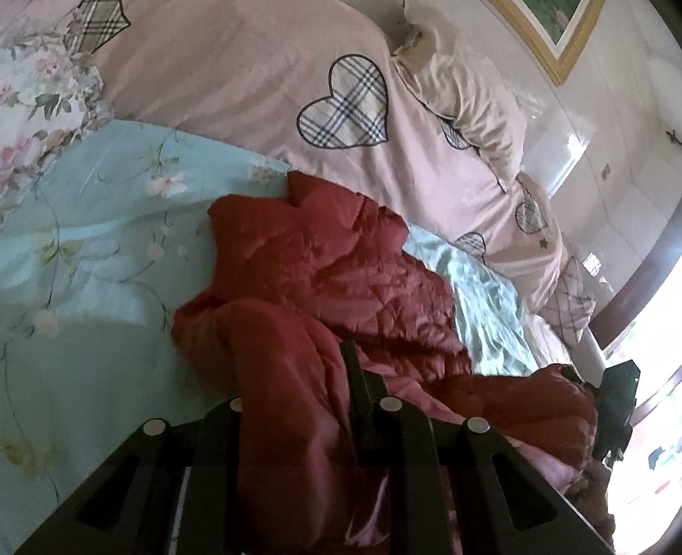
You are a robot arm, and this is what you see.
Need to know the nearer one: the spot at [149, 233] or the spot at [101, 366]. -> spot at [101, 366]
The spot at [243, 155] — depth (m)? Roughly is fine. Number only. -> 0.49
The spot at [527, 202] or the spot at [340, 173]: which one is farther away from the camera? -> spot at [527, 202]
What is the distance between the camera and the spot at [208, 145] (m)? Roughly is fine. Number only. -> 0.46
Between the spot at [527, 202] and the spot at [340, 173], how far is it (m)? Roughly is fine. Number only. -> 0.74
